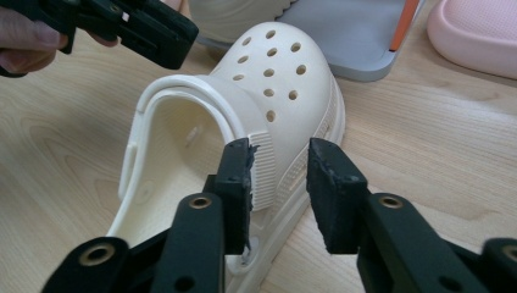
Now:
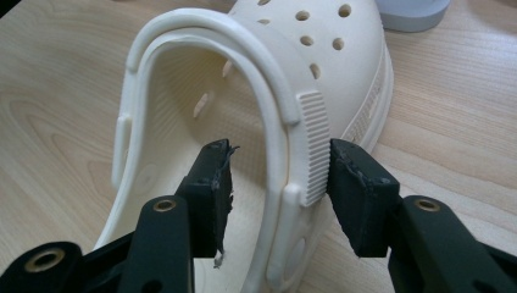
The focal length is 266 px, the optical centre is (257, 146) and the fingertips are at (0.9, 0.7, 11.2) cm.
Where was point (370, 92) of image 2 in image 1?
[317, 131]
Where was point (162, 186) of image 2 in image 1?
[156, 199]
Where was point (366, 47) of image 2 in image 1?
[316, 97]
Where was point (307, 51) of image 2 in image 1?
[268, 101]
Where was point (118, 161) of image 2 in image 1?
[125, 177]
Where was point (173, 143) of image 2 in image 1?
[168, 165]
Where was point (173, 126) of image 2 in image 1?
[168, 152]
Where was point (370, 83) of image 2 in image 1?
[317, 124]
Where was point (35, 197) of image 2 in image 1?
[47, 209]
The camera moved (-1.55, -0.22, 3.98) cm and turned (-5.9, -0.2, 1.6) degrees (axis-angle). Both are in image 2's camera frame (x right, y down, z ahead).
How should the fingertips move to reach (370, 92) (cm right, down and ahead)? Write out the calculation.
Same point in image 1: (317, 131)
Lens distortion: small
Corrected for the turn = (317, 131) rotated by (5.9, 0.2, -1.6) degrees = (318, 102)
Shift in x = 318 - 370 = -52 px
Pixels from centre = 318 - 257 = 61 px
Depth = (focal length × move right - pixels from centre × move ahead) / shift = (266 × (-1.55) - 61 × 3.98) / (-52) = (-412.3 - 242.78) / (-52) = -655.08 / (-52) = 12.6 cm
Right of the camera = (x - centre x) × depth / focal length = (370 - 257) × 12.6 / 266 = 5.4 cm
Down from the camera = (y - centre y) × depth / focal length = (92 - 146) × 12.6 / 266 = -2.6 cm
From the fingertips = (right, down, depth) - fingertips = (5.4, -2.6, 12.6) - (0.9, 0.7, 11.2) = (4.5, -3.3, 1.4) cm
Between the fingers? no
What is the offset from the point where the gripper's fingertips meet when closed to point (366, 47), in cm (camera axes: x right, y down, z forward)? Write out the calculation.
Same point in image 1: (316, 97)
Lens distortion: small
Corrected for the turn = (316, 97) rotated by (5.9, 0.2, -1.6) degrees = (317, 66)
Shift in x = 317 - 366 = -49 px
Pixels from centre = 317 - 257 = 60 px
Depth = (focal length × move right - pixels from centre × move ahead) / shift = (266 × (-1.55) - 60 × 3.98) / (-49) = (-412.3 - 238.8) / (-49) = -651.1 / (-49) = 13.3 cm
Right of the camera = (x - centre x) × depth / focal length = (366 - 257) × 13.3 / 266 = 5.5 cm
Down from the camera = (y - centre y) × depth / focal length = (47 - 146) × 13.3 / 266 = -5.0 cm
From the fingertips = (right, down, depth) - fingertips = (5.5, -5.0, 13.3) - (0.9, 0.7, 11.2) = (4.6, -5.7, 2.1) cm
Between the fingers? no
